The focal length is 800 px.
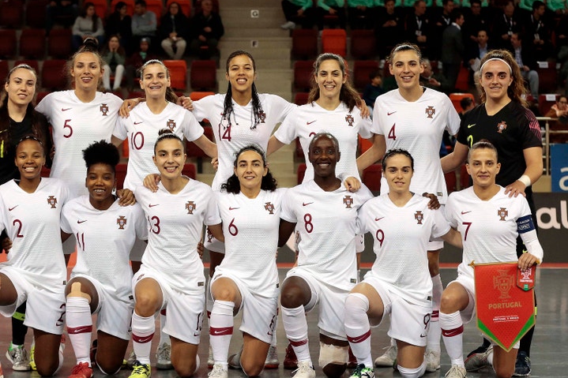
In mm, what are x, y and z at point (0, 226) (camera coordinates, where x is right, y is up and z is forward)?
(-2013, -269, 5659)

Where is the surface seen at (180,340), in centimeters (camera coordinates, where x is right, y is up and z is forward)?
(-72, -106, 560)

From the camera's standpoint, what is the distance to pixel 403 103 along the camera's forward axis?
6153 mm

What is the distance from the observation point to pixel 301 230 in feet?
18.8

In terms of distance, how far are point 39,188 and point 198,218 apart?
1178mm

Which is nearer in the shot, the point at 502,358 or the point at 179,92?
the point at 502,358

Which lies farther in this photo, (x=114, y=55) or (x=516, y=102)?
(x=114, y=55)

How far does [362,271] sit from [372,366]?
5085 millimetres

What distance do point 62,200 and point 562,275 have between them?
731 cm

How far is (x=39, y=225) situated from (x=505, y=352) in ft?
11.0

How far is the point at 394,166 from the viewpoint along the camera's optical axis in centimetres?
556

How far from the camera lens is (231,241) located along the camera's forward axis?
5.72 meters

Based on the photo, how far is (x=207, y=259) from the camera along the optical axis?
11.4 m

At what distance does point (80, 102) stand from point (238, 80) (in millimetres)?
1251

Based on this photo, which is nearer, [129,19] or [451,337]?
[451,337]

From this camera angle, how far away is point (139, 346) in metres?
5.40

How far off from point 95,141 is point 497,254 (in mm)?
3068

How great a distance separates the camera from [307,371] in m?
5.42

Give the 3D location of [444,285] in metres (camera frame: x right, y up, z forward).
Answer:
(1.85, -1.11, 9.36)

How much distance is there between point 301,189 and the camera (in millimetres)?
5775

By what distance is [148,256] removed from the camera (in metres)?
5.70
